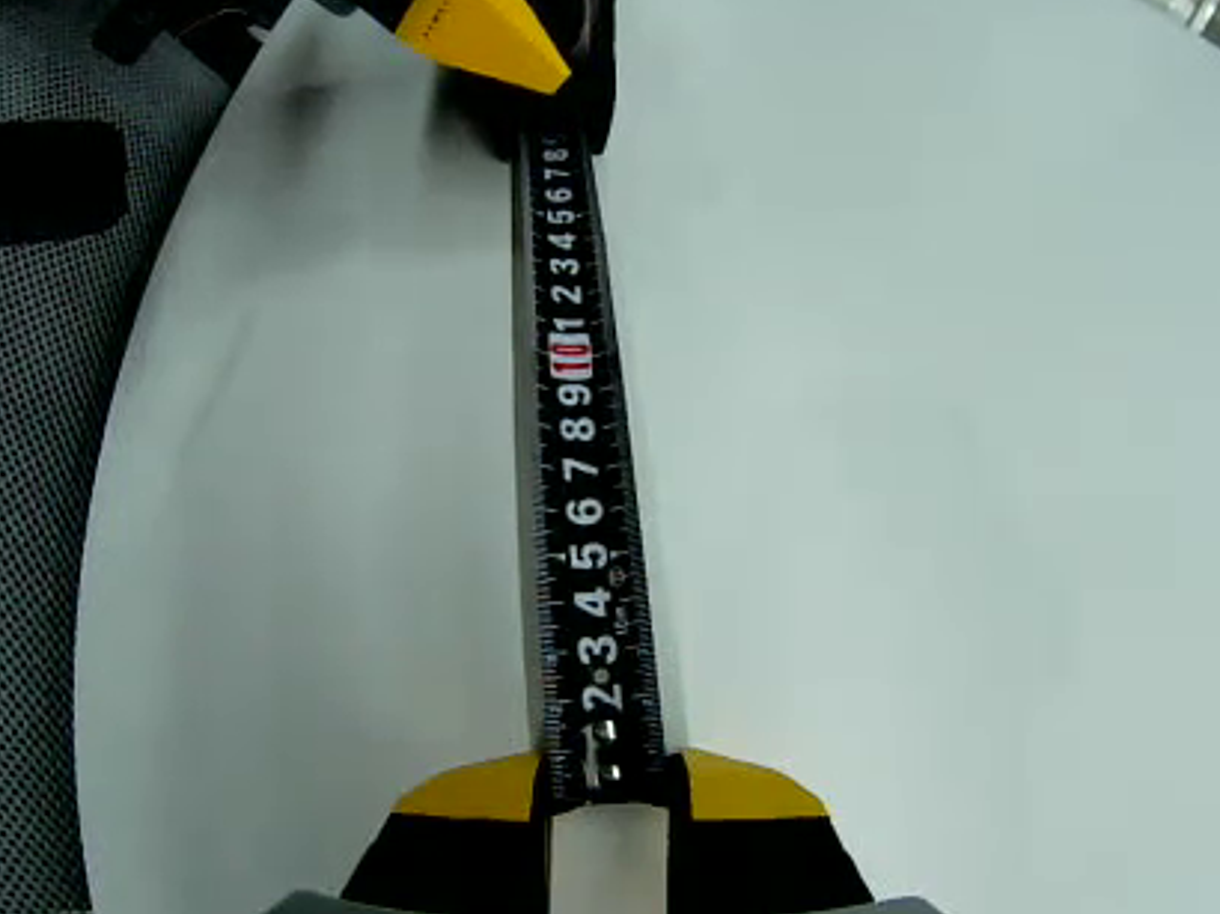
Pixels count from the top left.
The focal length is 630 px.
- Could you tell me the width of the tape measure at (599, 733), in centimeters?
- 2.1 cm
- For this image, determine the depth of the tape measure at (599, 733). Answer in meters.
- 0.107 m
